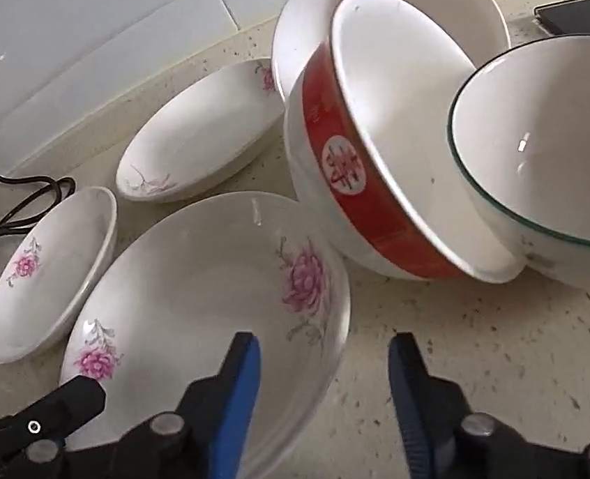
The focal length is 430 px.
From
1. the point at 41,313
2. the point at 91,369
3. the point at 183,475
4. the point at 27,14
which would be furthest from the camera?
the point at 27,14

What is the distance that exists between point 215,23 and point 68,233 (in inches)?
8.45

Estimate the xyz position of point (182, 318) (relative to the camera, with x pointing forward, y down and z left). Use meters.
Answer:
(0.203, 0.038, 0.055)

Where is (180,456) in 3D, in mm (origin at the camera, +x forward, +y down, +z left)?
(72, 40, 22)

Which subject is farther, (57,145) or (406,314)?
(57,145)

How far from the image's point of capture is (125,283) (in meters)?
0.215

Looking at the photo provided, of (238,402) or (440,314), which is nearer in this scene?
(238,402)

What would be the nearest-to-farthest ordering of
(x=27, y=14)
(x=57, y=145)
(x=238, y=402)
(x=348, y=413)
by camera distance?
(x=238, y=402) → (x=348, y=413) → (x=27, y=14) → (x=57, y=145)

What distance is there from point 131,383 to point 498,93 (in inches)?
8.07

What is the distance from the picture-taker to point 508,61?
0.457 feet

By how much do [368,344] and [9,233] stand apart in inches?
15.52

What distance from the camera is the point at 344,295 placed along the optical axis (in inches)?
5.68

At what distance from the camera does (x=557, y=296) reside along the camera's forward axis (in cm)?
13.3

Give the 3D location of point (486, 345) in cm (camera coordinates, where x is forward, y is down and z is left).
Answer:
(13.6, 3.7, -6.6)

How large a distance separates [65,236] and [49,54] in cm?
18.9

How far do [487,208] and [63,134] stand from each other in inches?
17.48

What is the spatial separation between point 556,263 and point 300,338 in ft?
0.323

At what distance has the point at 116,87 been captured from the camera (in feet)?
1.248

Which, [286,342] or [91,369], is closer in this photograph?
[286,342]

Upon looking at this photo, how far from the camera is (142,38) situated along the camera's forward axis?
13.61 inches

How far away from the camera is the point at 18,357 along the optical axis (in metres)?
0.219

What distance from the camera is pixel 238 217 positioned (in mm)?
208

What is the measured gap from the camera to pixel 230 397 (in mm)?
88
